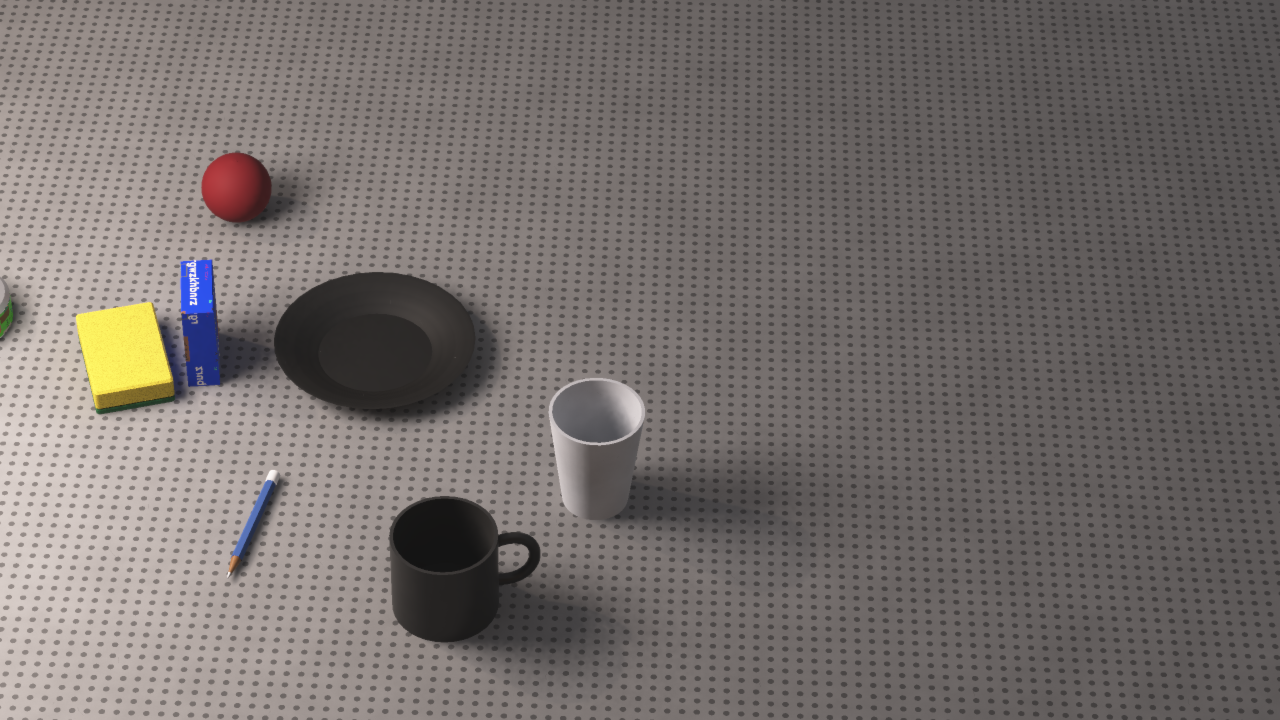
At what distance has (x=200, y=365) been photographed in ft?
9.57

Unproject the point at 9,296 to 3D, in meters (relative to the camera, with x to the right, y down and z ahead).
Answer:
(-0.579, -0.058, 2.970)

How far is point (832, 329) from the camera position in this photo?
301.0cm

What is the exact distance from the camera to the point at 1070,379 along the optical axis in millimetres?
2969

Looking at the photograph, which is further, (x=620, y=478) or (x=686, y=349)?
(x=686, y=349)

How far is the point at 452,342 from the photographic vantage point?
296.7cm

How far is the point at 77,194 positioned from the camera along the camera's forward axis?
3124 millimetres

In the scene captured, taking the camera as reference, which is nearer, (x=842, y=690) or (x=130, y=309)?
(x=842, y=690)

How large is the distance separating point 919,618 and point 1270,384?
45.2 cm

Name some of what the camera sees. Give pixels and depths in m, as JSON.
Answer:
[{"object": "ball", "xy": [236, 187], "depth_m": 3.053}, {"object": "cup", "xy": [596, 444], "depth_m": 2.744}]

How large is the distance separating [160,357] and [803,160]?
26.76 inches

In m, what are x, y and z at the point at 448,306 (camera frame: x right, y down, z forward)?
(-0.177, -0.050, 2.995)

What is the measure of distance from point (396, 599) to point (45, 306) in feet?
1.70

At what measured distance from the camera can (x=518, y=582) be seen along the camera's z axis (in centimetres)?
276.8

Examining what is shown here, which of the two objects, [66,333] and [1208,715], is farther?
[66,333]

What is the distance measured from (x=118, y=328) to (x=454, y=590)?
1.561 ft

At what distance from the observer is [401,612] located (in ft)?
8.91

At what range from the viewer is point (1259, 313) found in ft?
9.97
